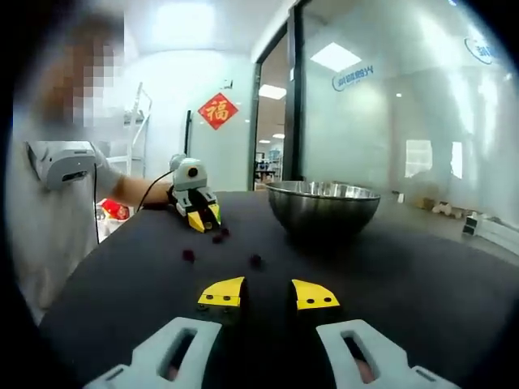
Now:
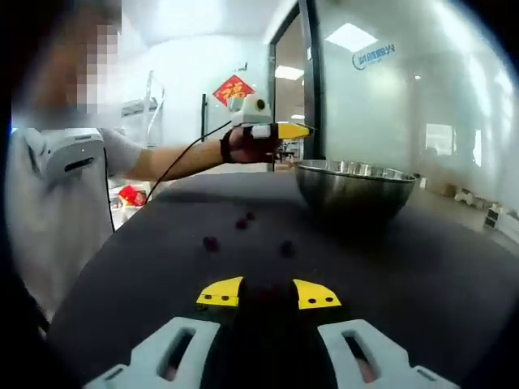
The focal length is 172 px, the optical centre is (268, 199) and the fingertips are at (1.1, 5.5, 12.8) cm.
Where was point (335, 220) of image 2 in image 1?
[305, 236]
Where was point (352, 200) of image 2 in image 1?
[319, 218]
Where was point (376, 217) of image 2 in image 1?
[342, 232]
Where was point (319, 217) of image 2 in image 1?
[290, 232]
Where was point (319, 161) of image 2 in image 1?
[291, 183]
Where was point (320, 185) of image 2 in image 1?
[289, 206]
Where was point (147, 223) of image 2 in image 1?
[133, 234]
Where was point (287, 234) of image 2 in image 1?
[259, 248]
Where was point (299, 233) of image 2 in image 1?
[270, 248]
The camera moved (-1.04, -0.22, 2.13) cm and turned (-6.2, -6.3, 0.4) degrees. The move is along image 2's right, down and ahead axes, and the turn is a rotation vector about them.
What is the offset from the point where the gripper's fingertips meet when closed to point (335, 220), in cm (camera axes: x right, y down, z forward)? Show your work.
Match in image 1: (305, 236)
Lens distortion: too large to triangulate
Estimated depth: about 22.4 cm
Right of the camera: about 9.3 cm
Down from the camera: about 3.0 cm
From the fingertips = (right, down, depth) - fingertips = (9.3, 3.0, 22.4) - (1.1, 5.5, 12.8) = (8.2, -2.5, 9.6) cm
Between the fingers? no
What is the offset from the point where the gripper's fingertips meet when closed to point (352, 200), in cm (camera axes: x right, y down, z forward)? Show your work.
Match in image 1: (319, 218)
Lens distortion: too large to triangulate
Estimated depth: about 17.5 cm
Right of the camera: about 9.4 cm
Down from the camera: about 0.2 cm
From the fingertips = (right, down, depth) - fingertips = (9.4, 0.2, 17.5) - (1.1, 5.5, 12.8) = (8.3, -5.3, 4.7) cm
Between the fingers? no
